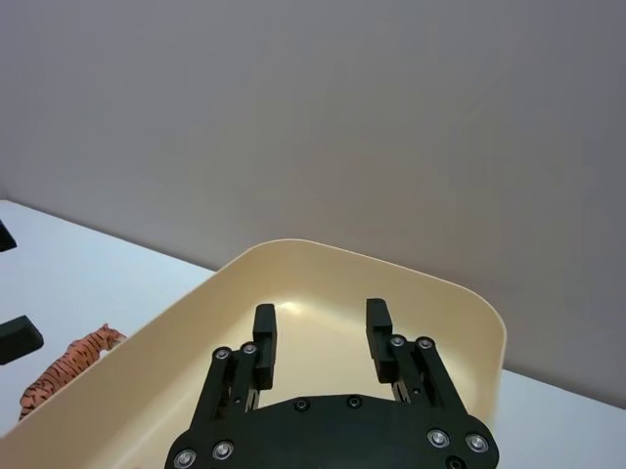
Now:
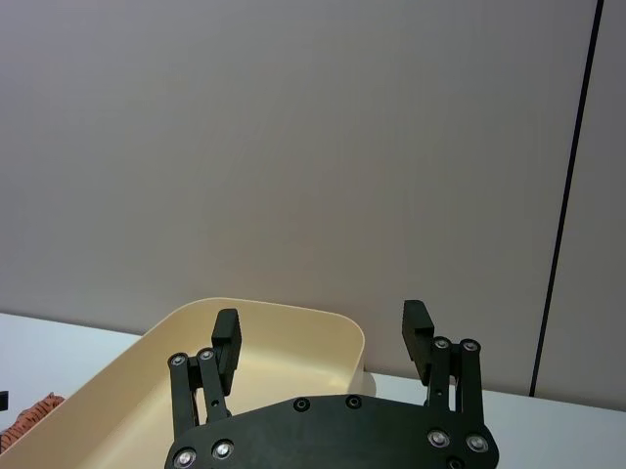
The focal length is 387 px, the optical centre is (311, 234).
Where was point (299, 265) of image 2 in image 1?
[427, 215]
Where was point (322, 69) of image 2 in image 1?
out of view
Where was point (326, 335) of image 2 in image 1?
[441, 309]
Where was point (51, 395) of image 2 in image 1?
[105, 327]
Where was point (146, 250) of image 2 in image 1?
[223, 169]
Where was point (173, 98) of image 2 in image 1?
out of view
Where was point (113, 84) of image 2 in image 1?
out of view
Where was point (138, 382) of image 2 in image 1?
[203, 328]
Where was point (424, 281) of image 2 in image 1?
[617, 266]
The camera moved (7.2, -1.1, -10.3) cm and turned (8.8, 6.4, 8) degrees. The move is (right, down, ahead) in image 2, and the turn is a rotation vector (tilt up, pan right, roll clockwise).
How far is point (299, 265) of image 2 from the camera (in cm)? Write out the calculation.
In image 1: (427, 215)
Lens distortion: small
Corrected for the turn = (427, 215) rotated by (-8.8, -6.4, -8) degrees = (382, 262)
Shift in x = 382 - 299 = 83 px
Pixels from centre = 382 - 311 = 71 px
Depth = (focal length * move right - pixels from centre * move ahead) / shift = (387 * 7.2 - 71 * (-10.3)) / 83 = (2786.4 - (-731.3)) / 83 = 3517.7 / 83 = 42.4 cm
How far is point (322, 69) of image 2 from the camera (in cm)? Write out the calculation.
In image 1: out of view, so can't triangulate
Depth by eye ≈ 32.8 cm
